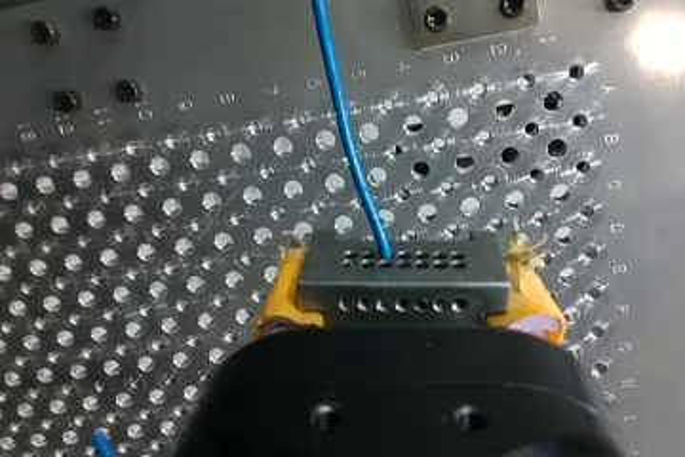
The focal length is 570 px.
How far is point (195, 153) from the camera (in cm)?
27.0
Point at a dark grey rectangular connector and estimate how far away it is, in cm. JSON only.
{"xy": [400, 273], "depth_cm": 11.8}
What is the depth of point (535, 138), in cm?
27.0
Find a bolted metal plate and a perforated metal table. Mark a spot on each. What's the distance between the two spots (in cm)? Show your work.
Bolted metal plate: pixel (474, 19), depth ≈ 25.4 cm
Perforated metal table: pixel (143, 237), depth ≈ 28.6 cm
Offset across the image ≈ 18.7 cm
Depth offset = 28.6 − 25.4 = 3.2 cm
Total distance = √(offset across the image² + depth offset²) = √(18.7² + 3.2²) = 19.0 cm
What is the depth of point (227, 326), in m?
0.302
